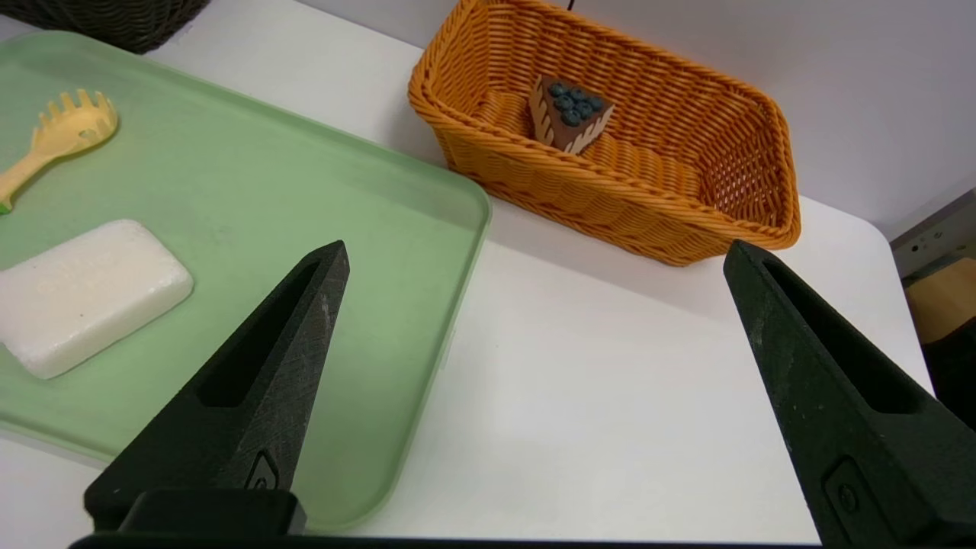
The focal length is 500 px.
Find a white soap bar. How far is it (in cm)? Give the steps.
Location: (82, 294)
Edges: (58, 245), (114, 341)
Size in the image = sqrt((114 - 58)**2 + (341 - 245)**2) = 111 px
True size ~ 6.3 cm
Distance = focal length * true size / size in the image = 500 * 6.3 / 111 = 28.4 cm
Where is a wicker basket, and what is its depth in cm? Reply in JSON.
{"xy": [717, 174], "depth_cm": 45.3}
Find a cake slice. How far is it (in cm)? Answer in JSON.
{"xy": [570, 111], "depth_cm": 39.3}
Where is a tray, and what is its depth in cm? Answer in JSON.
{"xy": [248, 184], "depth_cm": 35.8}
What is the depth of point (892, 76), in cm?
40.8
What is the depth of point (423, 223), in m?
0.377
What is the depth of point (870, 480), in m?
0.071
